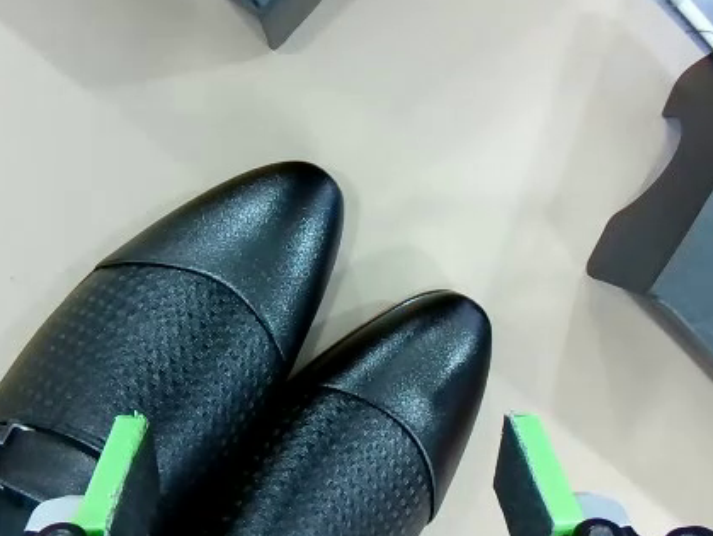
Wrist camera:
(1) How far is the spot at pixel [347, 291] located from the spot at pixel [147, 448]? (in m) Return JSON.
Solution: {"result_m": 0.154}
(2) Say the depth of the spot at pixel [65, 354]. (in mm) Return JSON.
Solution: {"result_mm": 193}
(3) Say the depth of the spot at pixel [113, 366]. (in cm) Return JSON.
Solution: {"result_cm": 19.1}
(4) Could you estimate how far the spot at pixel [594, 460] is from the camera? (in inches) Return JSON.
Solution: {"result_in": 11.4}
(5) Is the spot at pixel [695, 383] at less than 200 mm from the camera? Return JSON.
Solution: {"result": false}
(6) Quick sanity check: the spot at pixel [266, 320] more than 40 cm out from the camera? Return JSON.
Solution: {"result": false}
